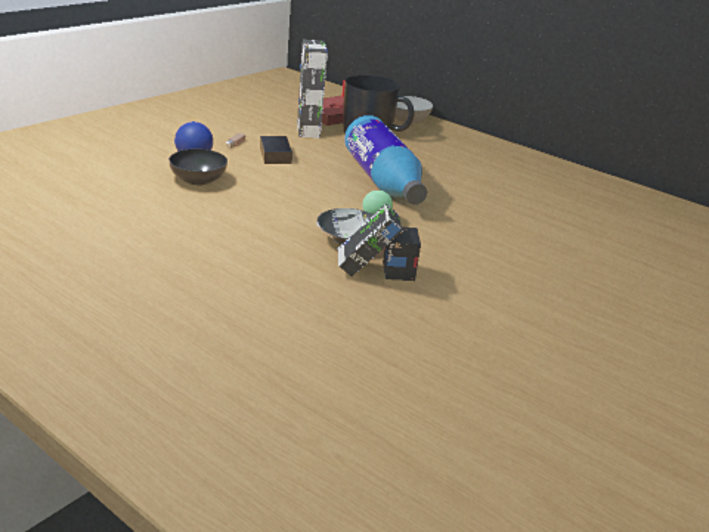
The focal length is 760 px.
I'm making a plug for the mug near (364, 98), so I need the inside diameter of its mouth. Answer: 0.09 m
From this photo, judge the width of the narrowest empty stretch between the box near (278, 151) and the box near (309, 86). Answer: 0.05 m
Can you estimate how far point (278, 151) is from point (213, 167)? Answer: 0.11 m
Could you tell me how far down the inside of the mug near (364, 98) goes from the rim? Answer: 0.08 m
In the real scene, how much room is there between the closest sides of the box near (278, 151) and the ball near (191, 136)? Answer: 0.07 m
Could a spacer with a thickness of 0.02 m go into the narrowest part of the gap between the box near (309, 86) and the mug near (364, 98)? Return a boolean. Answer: True
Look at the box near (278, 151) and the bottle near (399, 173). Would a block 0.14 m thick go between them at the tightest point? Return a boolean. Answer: False
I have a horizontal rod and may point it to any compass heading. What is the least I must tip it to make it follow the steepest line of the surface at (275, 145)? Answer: 2°
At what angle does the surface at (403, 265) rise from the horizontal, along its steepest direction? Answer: 90°
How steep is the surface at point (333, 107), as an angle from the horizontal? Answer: 2°
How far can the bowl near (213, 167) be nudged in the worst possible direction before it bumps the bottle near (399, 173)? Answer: 0.19 m
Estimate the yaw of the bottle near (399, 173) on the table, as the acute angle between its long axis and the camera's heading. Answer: 22°
